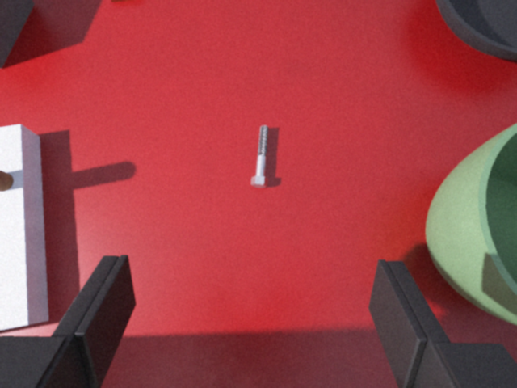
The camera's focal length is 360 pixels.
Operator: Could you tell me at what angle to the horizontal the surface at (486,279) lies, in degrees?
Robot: ~89 degrees
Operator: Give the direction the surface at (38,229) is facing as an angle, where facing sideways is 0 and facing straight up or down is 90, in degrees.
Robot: ~0 degrees
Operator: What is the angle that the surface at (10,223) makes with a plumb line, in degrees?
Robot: ~90 degrees
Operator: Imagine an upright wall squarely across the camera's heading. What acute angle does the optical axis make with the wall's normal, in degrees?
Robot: ~77 degrees
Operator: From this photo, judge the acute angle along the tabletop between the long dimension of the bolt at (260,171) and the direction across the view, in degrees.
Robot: ~85 degrees
